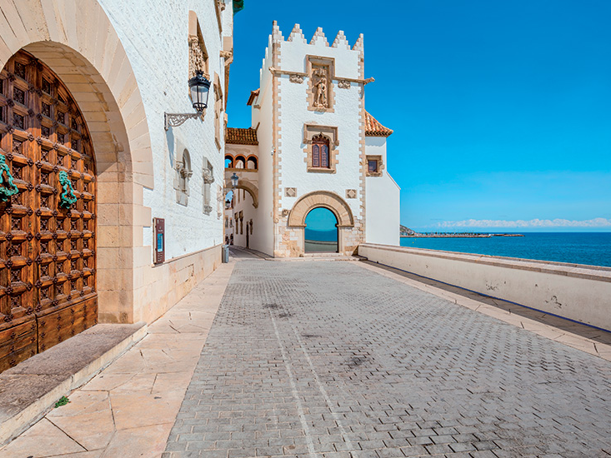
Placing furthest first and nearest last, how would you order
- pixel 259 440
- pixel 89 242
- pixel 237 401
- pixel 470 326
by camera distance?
1. pixel 470 326
2. pixel 89 242
3. pixel 237 401
4. pixel 259 440

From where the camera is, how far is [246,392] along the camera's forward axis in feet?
10.2

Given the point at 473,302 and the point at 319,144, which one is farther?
the point at 319,144

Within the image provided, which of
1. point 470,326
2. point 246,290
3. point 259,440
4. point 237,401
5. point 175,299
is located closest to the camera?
point 259,440

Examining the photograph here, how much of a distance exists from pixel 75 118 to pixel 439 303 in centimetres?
711

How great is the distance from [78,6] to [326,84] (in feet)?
57.8

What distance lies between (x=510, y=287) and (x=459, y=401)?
514cm

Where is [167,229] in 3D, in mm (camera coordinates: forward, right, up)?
(6249, -2622, -8)

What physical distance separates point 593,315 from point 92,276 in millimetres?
7452

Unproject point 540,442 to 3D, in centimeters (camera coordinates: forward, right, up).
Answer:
(245, 168, -153)

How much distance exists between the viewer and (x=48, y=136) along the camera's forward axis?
11.8ft

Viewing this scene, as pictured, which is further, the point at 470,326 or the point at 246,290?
the point at 246,290

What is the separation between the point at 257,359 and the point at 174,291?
3.41 metres

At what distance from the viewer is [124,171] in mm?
4595

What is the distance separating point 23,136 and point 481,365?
5.34 m

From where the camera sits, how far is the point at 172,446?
2.30m

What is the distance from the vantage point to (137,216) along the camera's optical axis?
15.5 feet

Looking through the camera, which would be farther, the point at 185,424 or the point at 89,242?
the point at 89,242

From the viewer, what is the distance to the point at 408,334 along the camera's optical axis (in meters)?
4.99

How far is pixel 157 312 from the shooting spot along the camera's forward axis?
5.54 m

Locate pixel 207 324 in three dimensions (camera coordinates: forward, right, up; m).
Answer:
(5.42, -1.60, -1.56)

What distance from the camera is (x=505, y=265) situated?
7.44m

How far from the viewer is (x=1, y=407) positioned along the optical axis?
2407mm
